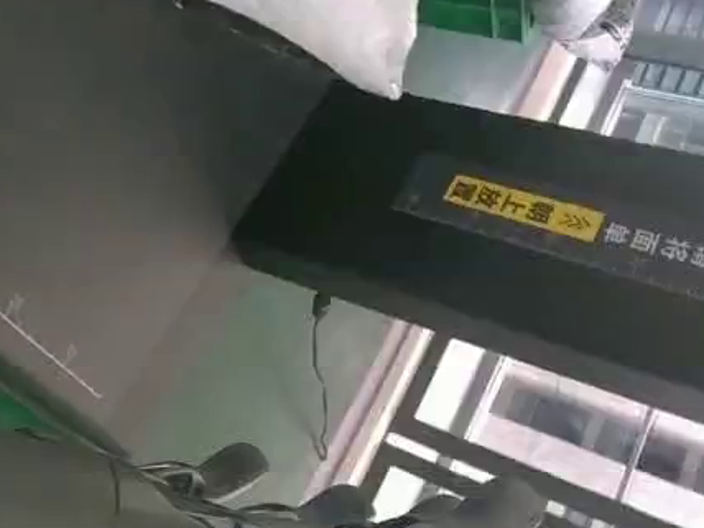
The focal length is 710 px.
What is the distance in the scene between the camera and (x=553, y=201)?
0.44 meters

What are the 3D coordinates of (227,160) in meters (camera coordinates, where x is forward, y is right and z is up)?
(0.466, -0.080, 0.066)

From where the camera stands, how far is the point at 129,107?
372 mm

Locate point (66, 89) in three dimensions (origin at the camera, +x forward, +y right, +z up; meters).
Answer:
(0.333, -0.132, 0.080)

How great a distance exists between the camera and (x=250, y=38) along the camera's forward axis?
450 mm

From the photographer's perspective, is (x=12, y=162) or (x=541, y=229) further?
(x=541, y=229)

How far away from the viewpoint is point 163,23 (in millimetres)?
377

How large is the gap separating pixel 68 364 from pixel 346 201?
20.6 cm

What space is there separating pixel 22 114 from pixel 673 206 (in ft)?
1.15

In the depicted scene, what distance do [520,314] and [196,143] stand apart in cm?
21.7

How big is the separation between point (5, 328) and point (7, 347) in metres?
0.01

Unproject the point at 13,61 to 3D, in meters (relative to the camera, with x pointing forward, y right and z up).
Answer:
(0.303, -0.142, 0.085)

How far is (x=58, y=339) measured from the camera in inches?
14.68

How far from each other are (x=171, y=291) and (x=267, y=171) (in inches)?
4.60

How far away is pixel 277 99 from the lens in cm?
49.9

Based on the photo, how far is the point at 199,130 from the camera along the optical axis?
0.43 m

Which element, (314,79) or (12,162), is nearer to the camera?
(12,162)

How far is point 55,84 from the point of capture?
32.6cm

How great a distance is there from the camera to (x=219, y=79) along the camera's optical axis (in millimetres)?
434

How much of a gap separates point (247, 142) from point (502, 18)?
30.6 cm
